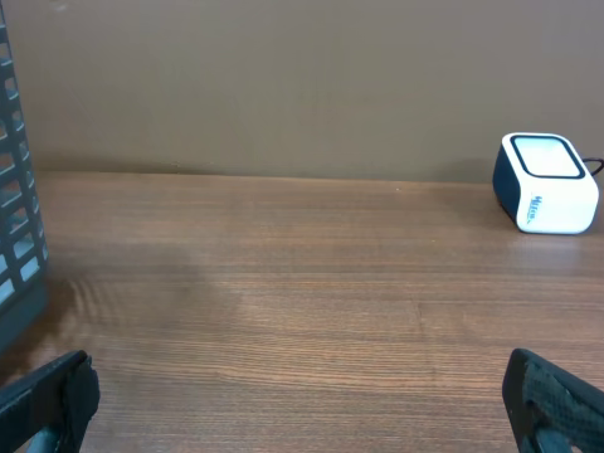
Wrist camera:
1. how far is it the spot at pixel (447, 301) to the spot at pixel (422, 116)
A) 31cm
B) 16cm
A
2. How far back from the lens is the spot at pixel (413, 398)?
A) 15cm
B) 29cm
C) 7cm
B
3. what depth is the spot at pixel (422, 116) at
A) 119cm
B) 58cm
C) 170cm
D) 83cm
B
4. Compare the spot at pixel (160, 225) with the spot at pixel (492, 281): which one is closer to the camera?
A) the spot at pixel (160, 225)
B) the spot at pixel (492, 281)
B
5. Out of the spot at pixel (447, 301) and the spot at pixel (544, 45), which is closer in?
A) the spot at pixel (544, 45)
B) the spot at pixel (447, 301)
B
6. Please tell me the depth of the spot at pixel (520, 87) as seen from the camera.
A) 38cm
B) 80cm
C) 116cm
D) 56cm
D
